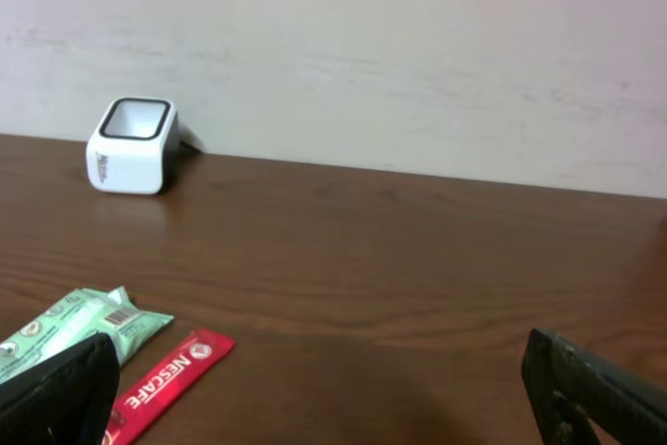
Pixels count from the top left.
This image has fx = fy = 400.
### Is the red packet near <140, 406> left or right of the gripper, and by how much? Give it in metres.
left 0.108

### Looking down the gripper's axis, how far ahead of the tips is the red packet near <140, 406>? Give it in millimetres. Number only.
104

